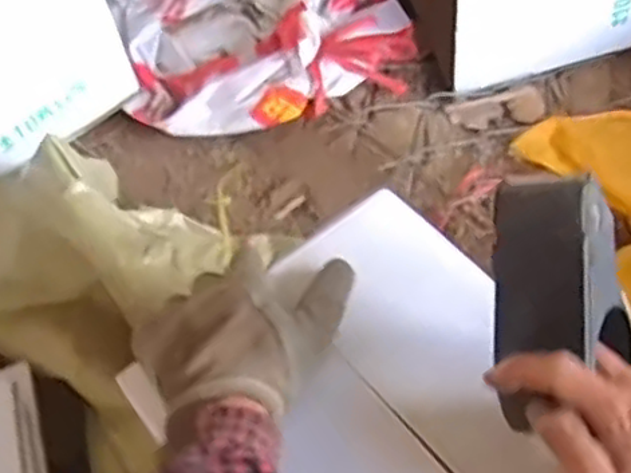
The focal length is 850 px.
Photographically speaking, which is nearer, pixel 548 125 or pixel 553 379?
pixel 553 379

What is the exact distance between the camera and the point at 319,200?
1.026m

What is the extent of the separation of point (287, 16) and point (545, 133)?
347 millimetres

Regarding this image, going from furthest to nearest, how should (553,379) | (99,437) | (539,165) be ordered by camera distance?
1. (539,165)
2. (99,437)
3. (553,379)

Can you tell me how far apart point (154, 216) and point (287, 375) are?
42.6 cm

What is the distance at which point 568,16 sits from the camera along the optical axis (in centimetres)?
103.4

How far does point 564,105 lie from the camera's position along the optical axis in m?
1.083

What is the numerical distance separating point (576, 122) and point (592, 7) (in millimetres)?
154

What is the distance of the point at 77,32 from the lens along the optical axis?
3.221 ft

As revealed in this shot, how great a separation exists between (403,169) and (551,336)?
1.763 ft

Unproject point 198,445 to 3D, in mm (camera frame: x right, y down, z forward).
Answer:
(-61, 111, 471)

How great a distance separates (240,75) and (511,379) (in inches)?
26.23

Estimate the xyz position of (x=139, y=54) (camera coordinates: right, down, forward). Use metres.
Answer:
(-0.228, -0.241, 1.132)

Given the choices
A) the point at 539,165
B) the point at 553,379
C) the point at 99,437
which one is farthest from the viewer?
the point at 539,165

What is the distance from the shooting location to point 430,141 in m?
1.019

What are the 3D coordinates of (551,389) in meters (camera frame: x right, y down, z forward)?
(0.128, 0.082, 0.451)

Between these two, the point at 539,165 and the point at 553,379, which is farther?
the point at 539,165

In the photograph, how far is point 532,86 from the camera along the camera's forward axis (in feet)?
3.580

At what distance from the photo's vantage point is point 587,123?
1.012 m

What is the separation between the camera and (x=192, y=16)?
3.744 feet

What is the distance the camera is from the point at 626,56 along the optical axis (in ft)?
3.631

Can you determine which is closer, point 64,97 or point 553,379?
point 553,379

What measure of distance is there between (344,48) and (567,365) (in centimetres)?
67.2
